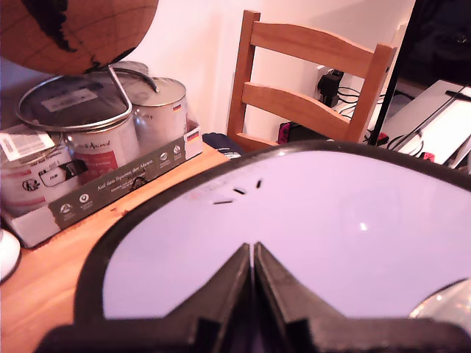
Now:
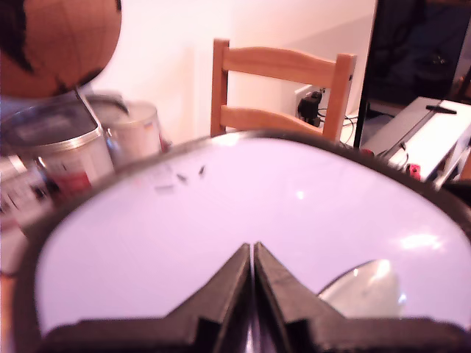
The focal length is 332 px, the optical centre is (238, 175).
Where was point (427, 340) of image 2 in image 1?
on the gripper
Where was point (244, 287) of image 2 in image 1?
on the gripper
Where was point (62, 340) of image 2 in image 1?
on the gripper
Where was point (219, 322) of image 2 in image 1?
on the gripper
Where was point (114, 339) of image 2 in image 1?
on the gripper
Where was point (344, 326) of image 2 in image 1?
on the gripper
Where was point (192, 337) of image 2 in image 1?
on the gripper
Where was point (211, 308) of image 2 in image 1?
on the gripper
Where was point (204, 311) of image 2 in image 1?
on the gripper
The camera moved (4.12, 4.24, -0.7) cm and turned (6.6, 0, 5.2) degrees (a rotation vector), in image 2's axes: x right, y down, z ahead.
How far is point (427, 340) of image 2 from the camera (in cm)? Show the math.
Match in image 1: it moves with the camera, so can't triangulate
Depth ≈ 5.2 cm
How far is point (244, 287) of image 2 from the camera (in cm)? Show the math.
Match in image 1: it moves with the camera, so can't triangulate
Depth ≈ 10.6 cm
